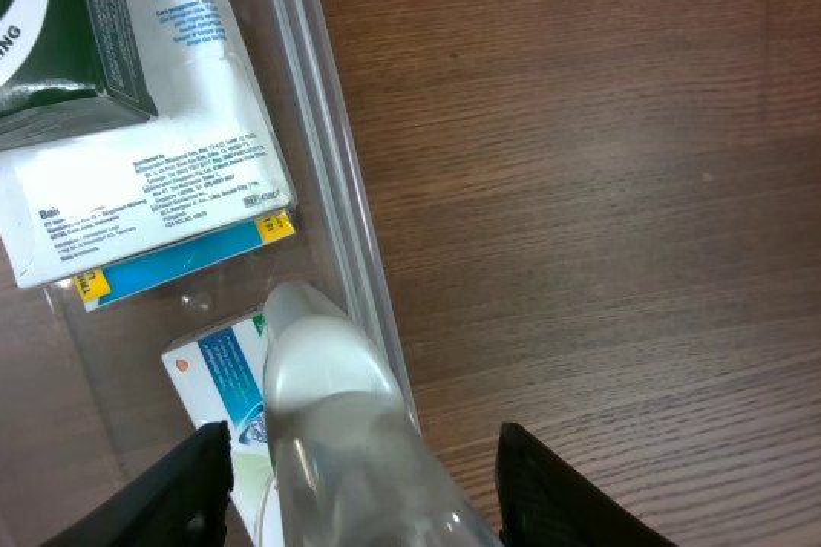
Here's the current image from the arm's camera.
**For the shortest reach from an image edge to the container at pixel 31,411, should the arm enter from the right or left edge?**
left

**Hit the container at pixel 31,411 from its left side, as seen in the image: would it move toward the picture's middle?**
yes

